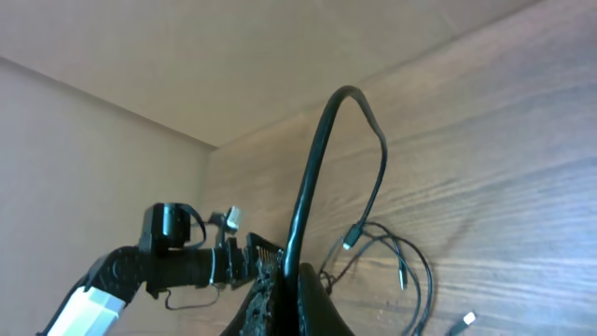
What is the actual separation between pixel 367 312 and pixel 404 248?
0.125 metres

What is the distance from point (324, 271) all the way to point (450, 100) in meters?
0.390

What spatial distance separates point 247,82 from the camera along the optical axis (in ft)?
2.347

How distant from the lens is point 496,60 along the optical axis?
47.1 cm

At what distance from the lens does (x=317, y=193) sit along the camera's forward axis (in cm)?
67.3

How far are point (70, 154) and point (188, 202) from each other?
0.373 metres

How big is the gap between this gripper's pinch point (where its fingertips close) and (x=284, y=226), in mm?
637

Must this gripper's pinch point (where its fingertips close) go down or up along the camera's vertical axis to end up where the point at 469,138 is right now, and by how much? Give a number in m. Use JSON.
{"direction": "up", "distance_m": 0.078}

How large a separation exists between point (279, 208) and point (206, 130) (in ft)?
1.312

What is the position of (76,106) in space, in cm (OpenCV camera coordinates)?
(-64.3, -17.4, 87.6)

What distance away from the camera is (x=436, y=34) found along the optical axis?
0.527 meters

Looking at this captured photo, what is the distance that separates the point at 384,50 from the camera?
1.889ft

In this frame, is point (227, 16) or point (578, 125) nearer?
point (578, 125)

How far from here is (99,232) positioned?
858 millimetres

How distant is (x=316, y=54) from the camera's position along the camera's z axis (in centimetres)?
60.4

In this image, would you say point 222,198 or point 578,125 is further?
point 222,198

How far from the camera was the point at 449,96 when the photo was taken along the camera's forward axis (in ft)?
1.678

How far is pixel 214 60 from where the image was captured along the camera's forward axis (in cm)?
65.1

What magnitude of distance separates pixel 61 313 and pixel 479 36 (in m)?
0.725

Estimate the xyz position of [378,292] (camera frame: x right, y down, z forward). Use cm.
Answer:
(13.7, 21.1, 50.4)

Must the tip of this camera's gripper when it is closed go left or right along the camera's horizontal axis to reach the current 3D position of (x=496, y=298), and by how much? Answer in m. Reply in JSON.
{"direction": "right", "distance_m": 0.259}

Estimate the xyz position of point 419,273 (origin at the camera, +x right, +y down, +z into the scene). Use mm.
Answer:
(190, 165, 466)

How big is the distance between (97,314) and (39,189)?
611 millimetres

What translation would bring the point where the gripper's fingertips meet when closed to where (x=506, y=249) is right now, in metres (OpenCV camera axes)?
(0.277, 0.074, 0.298)

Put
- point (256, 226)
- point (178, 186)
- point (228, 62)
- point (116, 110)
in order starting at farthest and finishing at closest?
point (178, 186)
point (116, 110)
point (256, 226)
point (228, 62)

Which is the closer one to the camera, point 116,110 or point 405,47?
point 405,47

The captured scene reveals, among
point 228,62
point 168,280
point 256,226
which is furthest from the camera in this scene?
point 256,226
